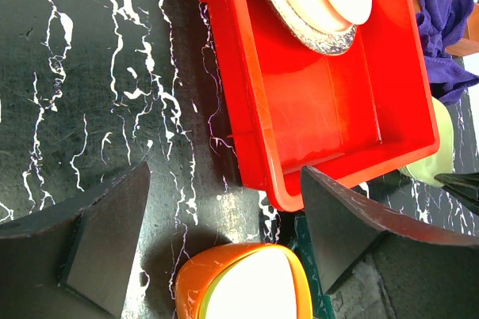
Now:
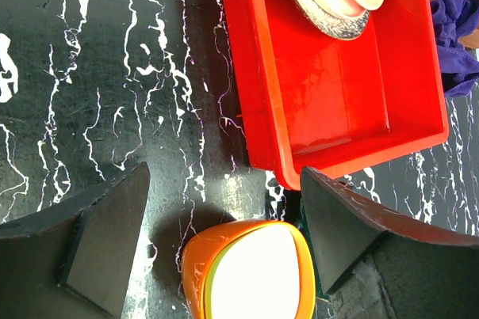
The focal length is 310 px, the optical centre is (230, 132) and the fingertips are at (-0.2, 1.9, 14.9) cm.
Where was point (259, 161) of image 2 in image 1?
[251, 181]
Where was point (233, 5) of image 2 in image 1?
[220, 25]
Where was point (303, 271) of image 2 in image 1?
[300, 294]
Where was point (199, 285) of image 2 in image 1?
[192, 314]
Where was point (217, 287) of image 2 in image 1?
[212, 314]
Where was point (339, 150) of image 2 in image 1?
[331, 165]
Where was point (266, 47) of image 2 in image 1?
[253, 65]
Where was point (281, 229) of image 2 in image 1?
[276, 252]
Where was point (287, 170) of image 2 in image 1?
[279, 189]
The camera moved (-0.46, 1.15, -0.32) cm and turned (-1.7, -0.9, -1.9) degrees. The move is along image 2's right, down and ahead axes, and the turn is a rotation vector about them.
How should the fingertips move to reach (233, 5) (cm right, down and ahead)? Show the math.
Match in image 1: (220, 25)
Lens distortion: small
Corrected for the turn = (220, 25) rotated by (1.7, 0.9, 1.9) degrees = (229, 14)
Disparity in y = 14 - 5 = 9 px, too small to triangulate
Depth ~ 31.0 cm
Right of the camera = (x - centre x) * depth / focal length = (233 - 230) * 31.0 / 310 = 0.3 cm
Down from the camera = (y - centre y) * depth / focal length = (5 - 132) * 31.0 / 310 = -12.7 cm
From the fingertips = (right, down, depth) - fingertips = (0.3, -12.7, 31.0) - (-0.2, 1.9, 14.9) = (0.5, -14.6, 16.1) cm
Between the fingers? no
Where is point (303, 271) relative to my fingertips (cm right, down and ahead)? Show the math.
Match in image 1: (300, 294)
Lens distortion: small
Corrected for the turn = (300, 294) rotated by (1.7, 0.9, 1.9) degrees = (299, 285)
Disparity in y = 285 - 271 = 14 px
Pixels from centre = 285 - 132 = 153 px
Depth = (focal length * move down - pixels from centre * move ahead) / disparity = (310 * 1.15 - 153 * (-0.32)) / 14 = (356.5 - (-48.96)) / 14 = 405.46 / 14 = 29.0 cm
Right of the camera ~ 6.9 cm
Down from the camera ~ 13.1 cm
From the fingertips = (right, down, depth) - fingertips = (6.9, 13.1, 29.0) - (-0.2, 1.9, 14.9) = (7.1, 11.2, 14.1) cm
Between the fingers? no
